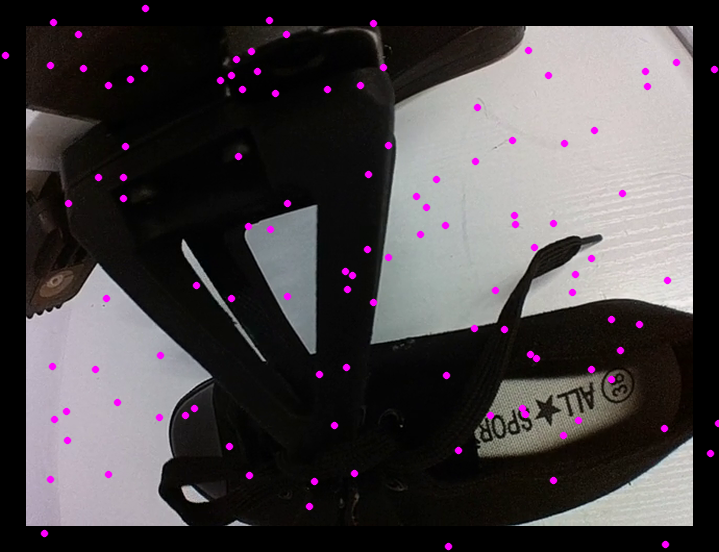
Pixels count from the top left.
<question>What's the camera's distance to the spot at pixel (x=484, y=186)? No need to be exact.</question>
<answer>17 cm</answer>
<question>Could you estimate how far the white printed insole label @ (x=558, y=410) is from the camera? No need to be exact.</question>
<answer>11 cm</answer>
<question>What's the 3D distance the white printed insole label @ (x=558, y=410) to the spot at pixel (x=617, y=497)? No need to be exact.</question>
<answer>5 cm</answer>
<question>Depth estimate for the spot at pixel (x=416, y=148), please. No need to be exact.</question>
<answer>19 cm</answer>
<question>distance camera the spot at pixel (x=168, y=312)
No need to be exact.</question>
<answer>6 cm</answer>
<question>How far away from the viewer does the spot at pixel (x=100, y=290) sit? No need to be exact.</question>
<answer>36 cm</answer>
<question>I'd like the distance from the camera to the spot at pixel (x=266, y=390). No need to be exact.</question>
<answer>7 cm</answer>
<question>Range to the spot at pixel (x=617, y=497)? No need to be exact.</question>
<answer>9 cm</answer>
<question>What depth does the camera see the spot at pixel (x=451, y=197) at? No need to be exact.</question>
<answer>17 cm</answer>
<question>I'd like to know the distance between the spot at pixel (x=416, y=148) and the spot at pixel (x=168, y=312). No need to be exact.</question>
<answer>17 cm</answer>
